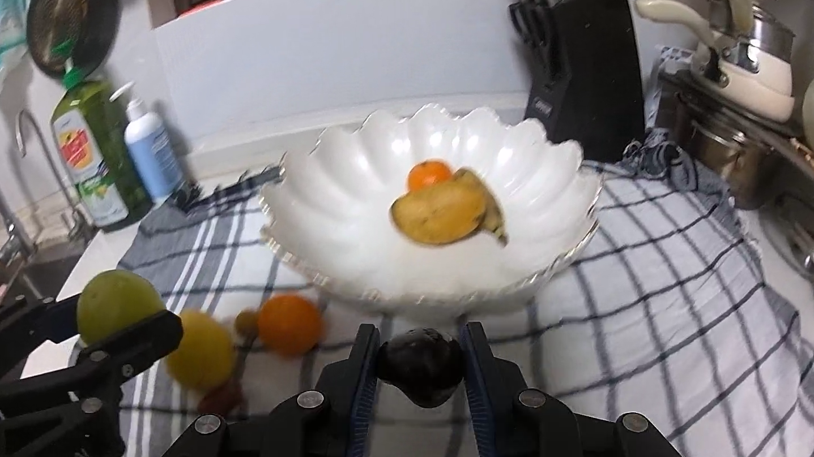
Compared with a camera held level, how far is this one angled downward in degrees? about 39°
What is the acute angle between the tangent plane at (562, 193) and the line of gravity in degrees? about 32°
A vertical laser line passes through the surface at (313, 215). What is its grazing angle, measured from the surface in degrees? about 43°
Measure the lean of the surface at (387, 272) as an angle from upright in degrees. about 86°
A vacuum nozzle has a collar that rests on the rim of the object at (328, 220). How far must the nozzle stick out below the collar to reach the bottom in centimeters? about 6.3 cm
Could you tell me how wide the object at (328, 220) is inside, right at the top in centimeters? about 27.0 cm
